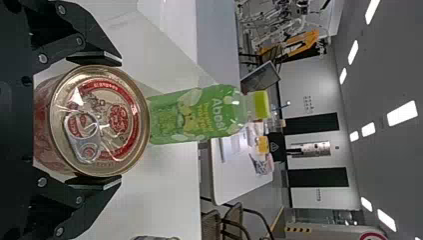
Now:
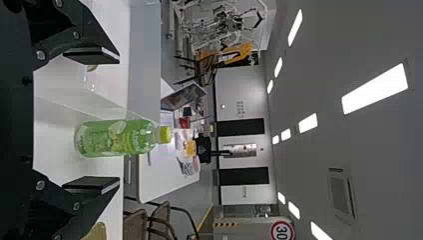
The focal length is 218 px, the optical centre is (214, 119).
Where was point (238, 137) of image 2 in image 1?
[308, 135]
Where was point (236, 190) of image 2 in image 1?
[309, 193]
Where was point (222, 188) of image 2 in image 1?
[293, 190]
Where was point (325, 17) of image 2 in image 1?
out of view
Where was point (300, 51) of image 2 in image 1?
[382, 28]
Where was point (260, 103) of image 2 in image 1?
[332, 96]
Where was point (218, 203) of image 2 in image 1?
[289, 206]
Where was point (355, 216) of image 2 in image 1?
out of view
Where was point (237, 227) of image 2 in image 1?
[313, 233]
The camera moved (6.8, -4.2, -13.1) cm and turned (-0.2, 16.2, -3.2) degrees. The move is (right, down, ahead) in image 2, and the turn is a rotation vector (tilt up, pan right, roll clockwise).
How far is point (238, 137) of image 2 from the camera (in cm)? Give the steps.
Match in image 1: (308, 135)
Lens distortion: small
Without the rotation = (308, 135) rotated by (0.2, -16.2, 3.2) degrees = (240, 136)
Shift in x = 240 - 238 = 2 px, too small to triangulate
Depth by eye ≈ 724.6 cm
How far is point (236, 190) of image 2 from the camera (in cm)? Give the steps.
Match in image 1: (309, 193)
Lens distortion: small
Without the rotation = (309, 193) rotated by (0.2, -16.2, 3.2) degrees = (238, 190)
Shift in x = 238 - 236 = 2 px, too small to triangulate
Depth by eye ≈ 712.3 cm
